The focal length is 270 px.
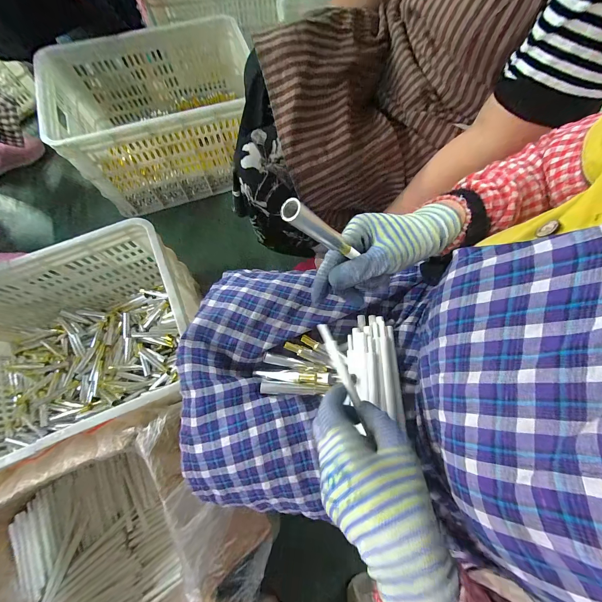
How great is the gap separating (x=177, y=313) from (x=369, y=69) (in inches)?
21.17

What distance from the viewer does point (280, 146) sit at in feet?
1.319

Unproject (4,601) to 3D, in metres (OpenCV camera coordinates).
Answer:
(-0.534, 0.542, 0.484)

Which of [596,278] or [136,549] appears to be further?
[136,549]

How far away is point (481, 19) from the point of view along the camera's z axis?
33.9 cm

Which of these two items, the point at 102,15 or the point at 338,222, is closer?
the point at 338,222

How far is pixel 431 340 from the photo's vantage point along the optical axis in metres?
0.247

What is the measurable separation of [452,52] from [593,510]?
1.798 ft

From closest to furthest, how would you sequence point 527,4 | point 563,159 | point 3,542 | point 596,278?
point 596,278, point 563,159, point 527,4, point 3,542

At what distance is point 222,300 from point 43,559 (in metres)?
0.681

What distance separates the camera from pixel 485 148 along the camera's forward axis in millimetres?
374

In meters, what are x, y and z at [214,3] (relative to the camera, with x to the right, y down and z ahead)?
(-0.269, -0.930, 0.818)

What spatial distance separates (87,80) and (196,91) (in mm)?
293

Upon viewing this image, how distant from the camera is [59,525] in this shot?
553 millimetres

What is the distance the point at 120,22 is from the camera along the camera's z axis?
69.0 cm

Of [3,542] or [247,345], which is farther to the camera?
[3,542]

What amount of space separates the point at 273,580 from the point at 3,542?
541mm

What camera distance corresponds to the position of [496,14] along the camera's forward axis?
323mm

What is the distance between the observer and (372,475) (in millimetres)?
198

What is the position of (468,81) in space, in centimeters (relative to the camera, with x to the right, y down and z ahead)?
(25.9, -34.0, 40.7)

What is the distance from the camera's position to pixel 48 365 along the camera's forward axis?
0.653 m

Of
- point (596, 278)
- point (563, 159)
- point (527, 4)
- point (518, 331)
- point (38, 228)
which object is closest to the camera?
point (596, 278)

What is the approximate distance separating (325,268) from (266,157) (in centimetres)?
25.6
